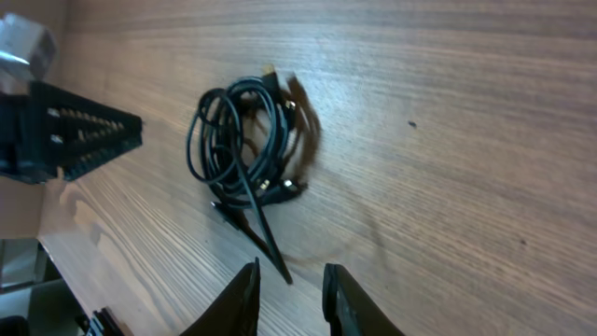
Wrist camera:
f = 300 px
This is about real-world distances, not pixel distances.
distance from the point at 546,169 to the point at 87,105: 329 millimetres
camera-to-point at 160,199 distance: 427 millimetres
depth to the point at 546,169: 182 millimetres
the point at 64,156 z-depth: 227 millimetres
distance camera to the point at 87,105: 241 millimetres
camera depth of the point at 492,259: 197 millimetres
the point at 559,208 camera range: 178 millimetres
